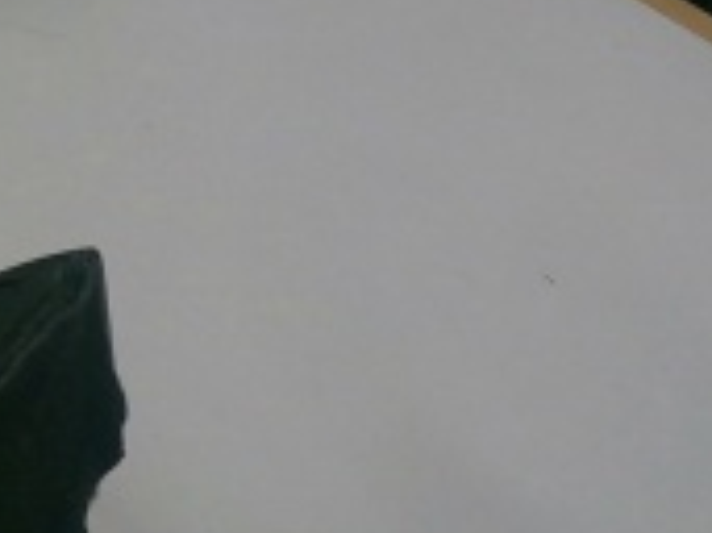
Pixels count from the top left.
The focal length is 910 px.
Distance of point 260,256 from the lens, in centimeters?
About 22.7 cm
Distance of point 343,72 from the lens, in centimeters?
About 30.6 cm
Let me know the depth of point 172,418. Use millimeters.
About 186 mm
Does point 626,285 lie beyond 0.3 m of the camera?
Nope
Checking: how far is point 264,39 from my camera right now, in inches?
About 12.1 in
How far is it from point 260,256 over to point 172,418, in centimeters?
About 5.5 cm
